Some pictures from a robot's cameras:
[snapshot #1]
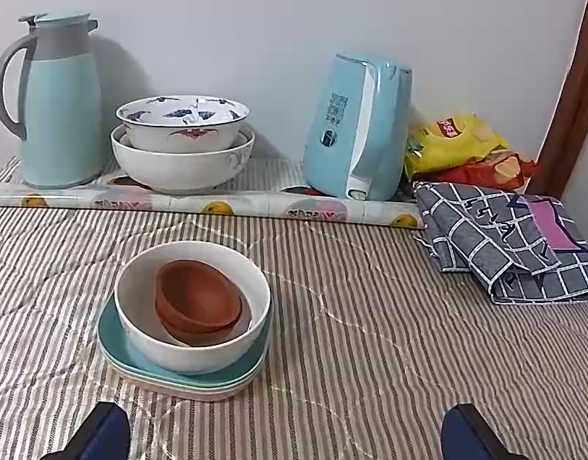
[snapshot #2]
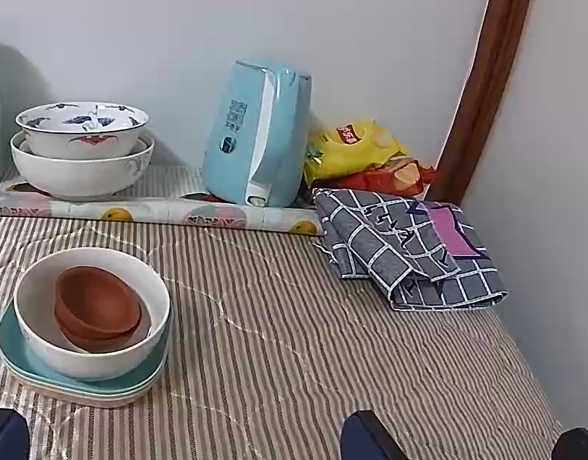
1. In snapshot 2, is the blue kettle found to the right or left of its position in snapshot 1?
left
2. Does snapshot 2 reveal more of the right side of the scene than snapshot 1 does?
yes
